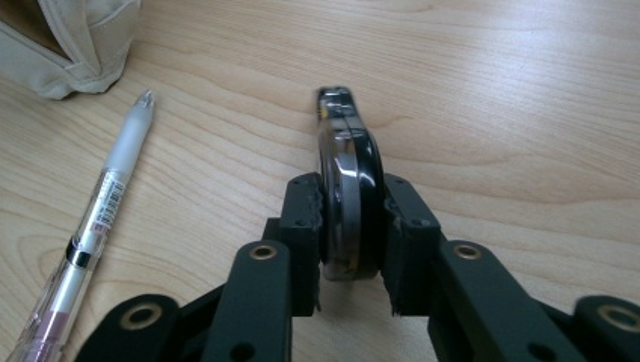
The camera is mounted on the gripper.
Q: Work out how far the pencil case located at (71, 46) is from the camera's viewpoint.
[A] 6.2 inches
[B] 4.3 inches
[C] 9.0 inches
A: [A] 6.2 inches
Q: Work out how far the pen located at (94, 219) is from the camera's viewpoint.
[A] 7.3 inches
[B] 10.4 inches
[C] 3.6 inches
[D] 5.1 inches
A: [D] 5.1 inches
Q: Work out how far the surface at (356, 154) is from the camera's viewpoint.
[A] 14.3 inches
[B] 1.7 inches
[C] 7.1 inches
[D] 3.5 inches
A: [D] 3.5 inches
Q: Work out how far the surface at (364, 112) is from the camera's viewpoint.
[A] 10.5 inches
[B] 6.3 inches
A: [B] 6.3 inches
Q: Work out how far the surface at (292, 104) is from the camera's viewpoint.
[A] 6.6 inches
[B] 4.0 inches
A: [A] 6.6 inches
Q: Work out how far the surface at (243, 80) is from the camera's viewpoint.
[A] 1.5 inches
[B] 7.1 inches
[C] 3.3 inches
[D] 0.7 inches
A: [B] 7.1 inches
